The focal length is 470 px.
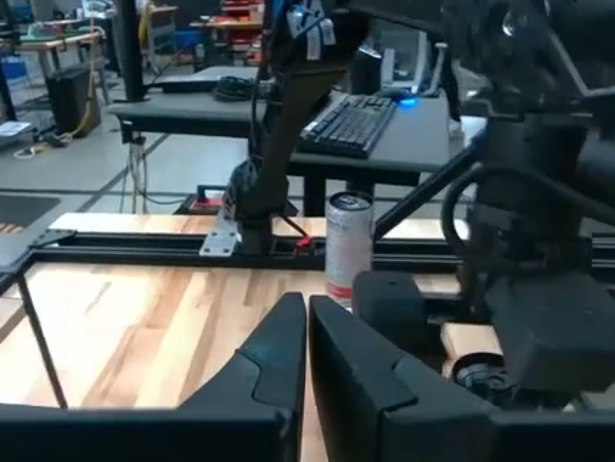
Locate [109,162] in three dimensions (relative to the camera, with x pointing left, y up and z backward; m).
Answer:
(1.485, 0.510, -3.350)

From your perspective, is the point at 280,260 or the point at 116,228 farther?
the point at 116,228

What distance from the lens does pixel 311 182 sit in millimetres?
1005

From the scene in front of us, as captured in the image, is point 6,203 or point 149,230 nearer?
point 149,230

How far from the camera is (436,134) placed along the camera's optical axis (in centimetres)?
113.7

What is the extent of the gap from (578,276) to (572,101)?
0.096 meters

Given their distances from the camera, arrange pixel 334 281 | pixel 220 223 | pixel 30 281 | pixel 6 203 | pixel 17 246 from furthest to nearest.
1. pixel 6 203
2. pixel 17 246
3. pixel 220 223
4. pixel 30 281
5. pixel 334 281

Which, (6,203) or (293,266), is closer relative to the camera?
(293,266)

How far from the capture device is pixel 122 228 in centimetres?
80.5

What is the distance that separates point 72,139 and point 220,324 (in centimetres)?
383.0

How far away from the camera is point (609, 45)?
9.60 inches

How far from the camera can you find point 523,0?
232 mm

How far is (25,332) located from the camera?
1.857 feet

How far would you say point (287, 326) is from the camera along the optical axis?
0.084 meters

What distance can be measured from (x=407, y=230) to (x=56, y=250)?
59.0 cm

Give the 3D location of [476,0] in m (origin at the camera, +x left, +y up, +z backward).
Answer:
(-0.088, 0.121, -0.252)

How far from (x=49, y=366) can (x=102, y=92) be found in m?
4.483

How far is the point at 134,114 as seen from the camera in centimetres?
102.6

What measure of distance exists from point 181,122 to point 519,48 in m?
0.878

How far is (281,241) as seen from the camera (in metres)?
0.742

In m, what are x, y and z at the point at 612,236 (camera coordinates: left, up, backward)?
(-0.468, -0.008, -0.758)

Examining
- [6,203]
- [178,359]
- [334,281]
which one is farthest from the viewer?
[6,203]

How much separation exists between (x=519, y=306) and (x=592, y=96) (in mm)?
106
